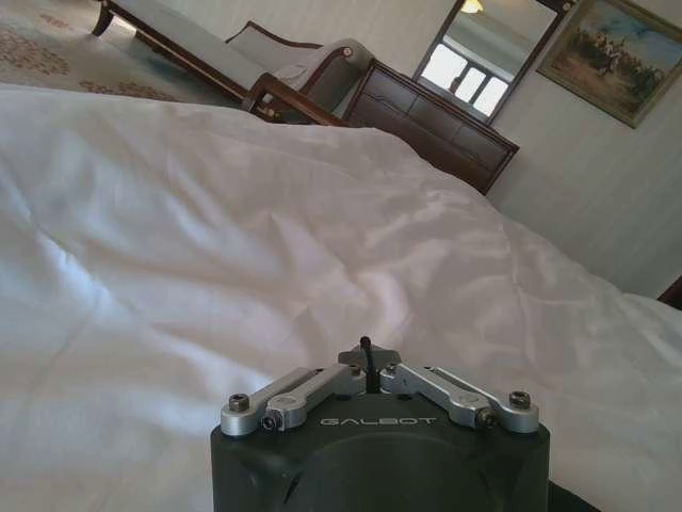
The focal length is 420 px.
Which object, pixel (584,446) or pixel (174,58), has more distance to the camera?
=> pixel (174,58)
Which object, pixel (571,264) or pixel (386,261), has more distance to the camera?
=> pixel (571,264)
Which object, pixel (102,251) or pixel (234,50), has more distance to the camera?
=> pixel (234,50)
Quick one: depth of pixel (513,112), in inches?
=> 121.8 in
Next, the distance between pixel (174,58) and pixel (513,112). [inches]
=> 103.7 in
